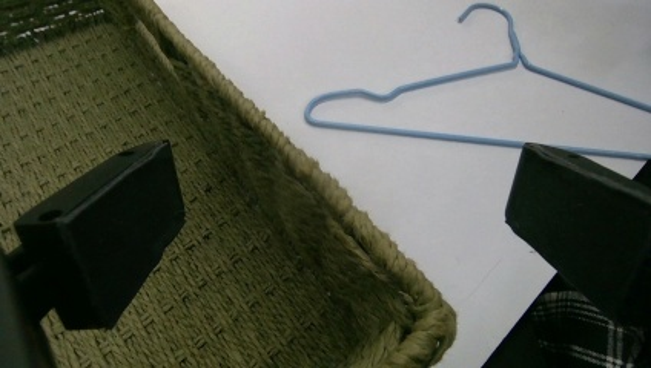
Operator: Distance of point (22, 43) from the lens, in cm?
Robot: The depth is 29 centimetres.
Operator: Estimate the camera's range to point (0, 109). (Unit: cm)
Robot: The camera is 25 centimetres from point (0, 109).
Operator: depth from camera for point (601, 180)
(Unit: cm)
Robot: Depth: 7 centimetres.
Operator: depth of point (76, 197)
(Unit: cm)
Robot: Roughly 6 centimetres from the viewpoint.
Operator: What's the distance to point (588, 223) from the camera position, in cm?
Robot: Depth: 7 centimetres.
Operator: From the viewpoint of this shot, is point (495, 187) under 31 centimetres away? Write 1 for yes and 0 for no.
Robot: 1
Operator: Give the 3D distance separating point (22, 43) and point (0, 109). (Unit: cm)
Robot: approx 8 centimetres
